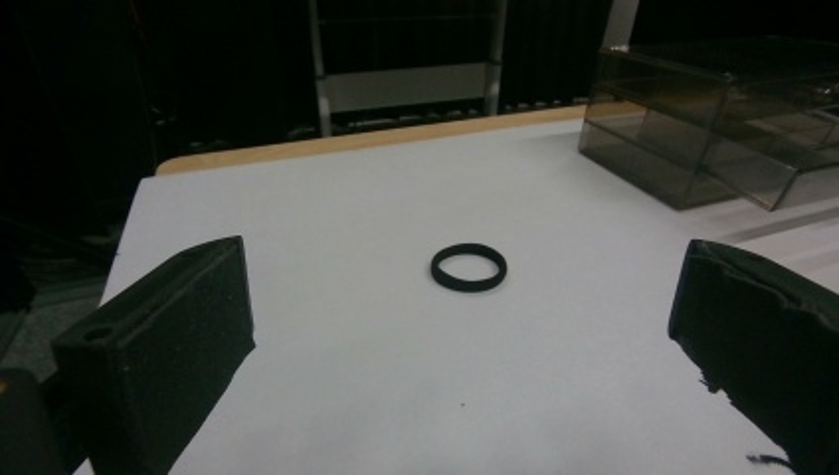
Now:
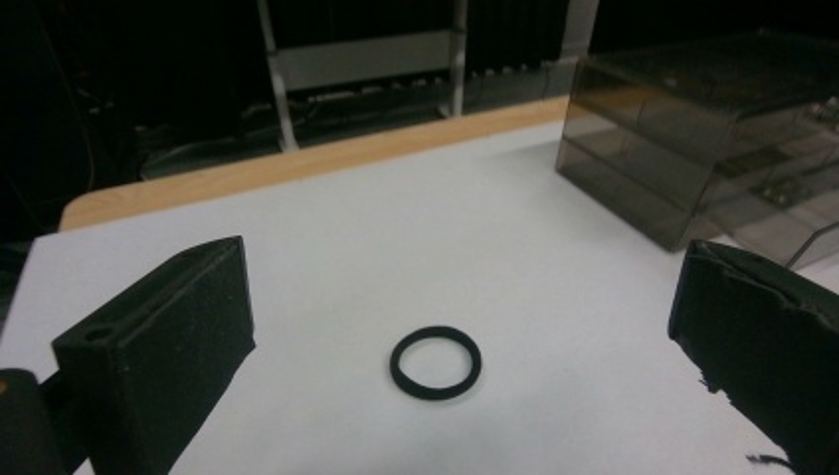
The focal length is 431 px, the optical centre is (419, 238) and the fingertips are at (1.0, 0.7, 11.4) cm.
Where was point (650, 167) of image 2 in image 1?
[659, 137]
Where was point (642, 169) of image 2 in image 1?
[651, 140]
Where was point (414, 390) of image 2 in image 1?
[451, 284]
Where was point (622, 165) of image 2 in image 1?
[634, 137]
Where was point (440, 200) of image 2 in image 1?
[475, 167]
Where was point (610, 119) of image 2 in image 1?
[624, 99]
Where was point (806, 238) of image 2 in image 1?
[789, 176]
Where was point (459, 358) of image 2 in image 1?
[489, 266]
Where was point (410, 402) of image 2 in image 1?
[447, 291]
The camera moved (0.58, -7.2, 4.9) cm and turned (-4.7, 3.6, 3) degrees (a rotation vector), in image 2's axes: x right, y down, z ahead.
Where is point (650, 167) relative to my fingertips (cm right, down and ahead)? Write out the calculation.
Same point in image 1: (659, 137)
Lens distortion: small
Corrected for the turn = (659, 137) rotated by (4.7, -3.6, -3) degrees = (623, 91)
Disparity in y = 91 - 167 = -76 px
Pixels from centre = 91 - 238 = -147 px
Depth = (focal length · move down - pixels from centre · move ahead) / disparity = (431 · (-7.2) - (-147) · 4.9) / (-76) = (-3103.2 - (-720.3)) / (-76) = -2382.9 / (-76) = 31.4 cm
Right of the camera = (x - centre x) · depth / focal length = (650 - 419) · 31.4 / 431 = 16.8 cm
Down from the camera = (y - centre y) · depth / focal length = (167 - 238) · 31.4 / 431 = -5.2 cm
Offset = (right, down, depth) - fingertips = (16.8, -5.2, 31.4) - (1.0, 0.7, 11.4) = (15.8, -5.9, 20.0) cm
Between the fingers? no
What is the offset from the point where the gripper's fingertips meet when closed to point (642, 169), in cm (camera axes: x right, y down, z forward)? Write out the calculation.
Same point in image 1: (651, 140)
Lens distortion: small
Corrected for the turn = (651, 140) rotated by (4.7, -3.6, -3) degrees = (616, 94)
Disparity in y = 94 - 169 = -75 px
Pixels from centre = 94 - 238 = -144 px
Depth = (focal length · move down - pixels from centre · move ahead) / disparity = (431 · (-7.2) - (-144) · 4.9) / (-75) = (-3103.2 - (-705.6)) / (-75) = -2397.6 / (-75) = 32.0 cm
Right of the camera = (x - centre x) · depth / focal length = (642 - 419) · 32.0 / 431 = 16.6 cm
Down from the camera = (y - centre y) · depth / focal length = (169 - 238) · 32.0 / 431 = -5.1 cm
Offset = (right, down, depth) - fingertips = (16.6, -5.1, 32.0) - (1.0, 0.7, 11.4) = (15.6, -5.8, 20.6) cm
Between the fingers? no
